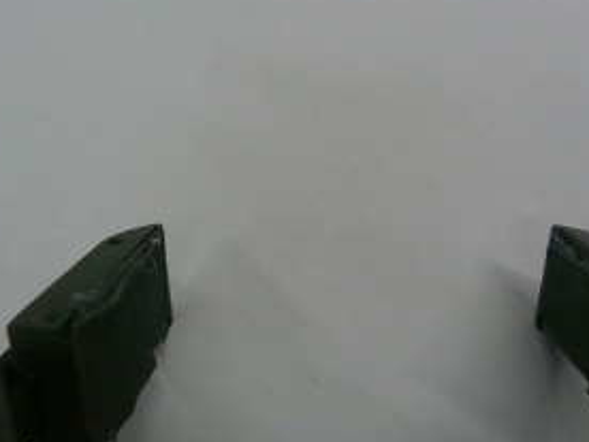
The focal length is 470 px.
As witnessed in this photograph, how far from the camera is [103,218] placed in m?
0.119

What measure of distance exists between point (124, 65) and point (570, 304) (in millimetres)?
136

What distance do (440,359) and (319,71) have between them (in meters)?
0.090

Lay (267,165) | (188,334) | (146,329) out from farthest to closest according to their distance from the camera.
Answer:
(267,165) → (188,334) → (146,329)

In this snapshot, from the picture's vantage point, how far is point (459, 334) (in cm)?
10.1

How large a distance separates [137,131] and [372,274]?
76mm

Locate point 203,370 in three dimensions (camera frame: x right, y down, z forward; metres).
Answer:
(-0.019, 0.032, 0.099)

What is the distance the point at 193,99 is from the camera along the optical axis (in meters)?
0.137

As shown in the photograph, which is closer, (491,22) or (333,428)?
(333,428)

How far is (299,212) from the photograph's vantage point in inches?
4.62

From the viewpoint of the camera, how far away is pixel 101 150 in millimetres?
129

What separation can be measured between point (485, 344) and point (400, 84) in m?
0.079

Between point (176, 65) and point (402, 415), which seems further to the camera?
point (176, 65)

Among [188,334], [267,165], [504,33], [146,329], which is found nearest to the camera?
[146,329]

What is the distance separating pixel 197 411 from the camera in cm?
9.5

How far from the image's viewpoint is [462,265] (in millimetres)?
109

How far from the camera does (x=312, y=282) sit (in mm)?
108

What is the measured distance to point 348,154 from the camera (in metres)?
0.126

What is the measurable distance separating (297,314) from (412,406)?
31mm

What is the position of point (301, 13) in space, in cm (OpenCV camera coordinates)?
(0.3, -6.9, 15.5)

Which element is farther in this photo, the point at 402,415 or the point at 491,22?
the point at 491,22

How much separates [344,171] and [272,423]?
0.064 metres

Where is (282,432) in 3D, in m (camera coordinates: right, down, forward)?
(-0.002, 0.043, 0.093)
